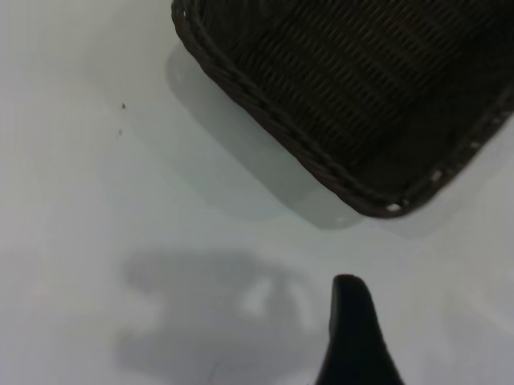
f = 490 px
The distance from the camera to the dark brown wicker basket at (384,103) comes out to 38.7 cm.
